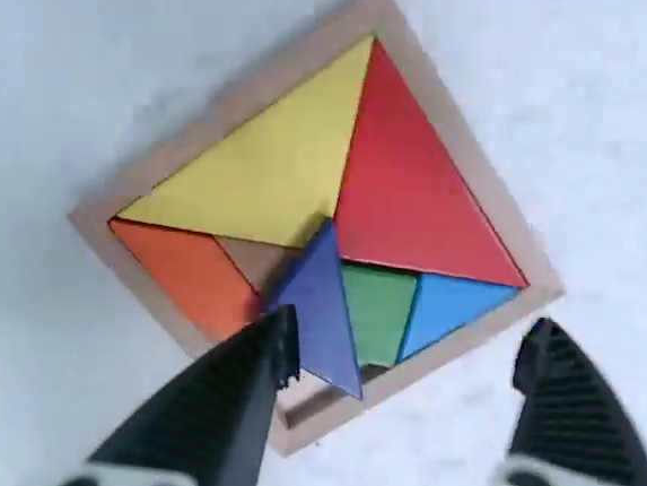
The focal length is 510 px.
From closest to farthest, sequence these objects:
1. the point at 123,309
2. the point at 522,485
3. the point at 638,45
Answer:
the point at 522,485, the point at 638,45, the point at 123,309

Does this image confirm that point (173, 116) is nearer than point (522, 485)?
No

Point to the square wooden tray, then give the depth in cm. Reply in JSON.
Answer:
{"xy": [466, 164], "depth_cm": 15.6}

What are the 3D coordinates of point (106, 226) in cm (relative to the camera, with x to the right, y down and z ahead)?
(-6.8, -0.5, 16.2)

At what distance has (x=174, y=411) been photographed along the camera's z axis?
0.091 meters

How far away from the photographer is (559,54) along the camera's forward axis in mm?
154

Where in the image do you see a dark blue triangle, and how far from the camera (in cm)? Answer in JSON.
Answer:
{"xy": [324, 317], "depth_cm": 16.1}

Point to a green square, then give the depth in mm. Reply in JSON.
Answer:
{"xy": [379, 312], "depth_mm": 169}

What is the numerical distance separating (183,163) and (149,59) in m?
0.032

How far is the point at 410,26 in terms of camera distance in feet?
0.499

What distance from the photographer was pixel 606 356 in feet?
0.608

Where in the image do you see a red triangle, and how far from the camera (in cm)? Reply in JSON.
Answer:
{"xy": [410, 193], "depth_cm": 15.8}

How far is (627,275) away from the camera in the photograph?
176mm

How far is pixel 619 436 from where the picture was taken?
85mm

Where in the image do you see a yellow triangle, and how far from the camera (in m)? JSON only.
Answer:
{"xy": [269, 164], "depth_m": 0.156}

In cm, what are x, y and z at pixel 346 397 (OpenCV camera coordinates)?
(0.8, 5.5, 18.2)

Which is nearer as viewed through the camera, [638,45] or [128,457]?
[128,457]

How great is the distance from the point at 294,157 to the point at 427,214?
0.148 feet

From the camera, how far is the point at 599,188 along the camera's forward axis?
16.7cm

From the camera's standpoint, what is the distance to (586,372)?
10.1cm

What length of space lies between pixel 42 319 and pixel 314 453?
11.2 cm

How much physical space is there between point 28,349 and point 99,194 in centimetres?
7.0
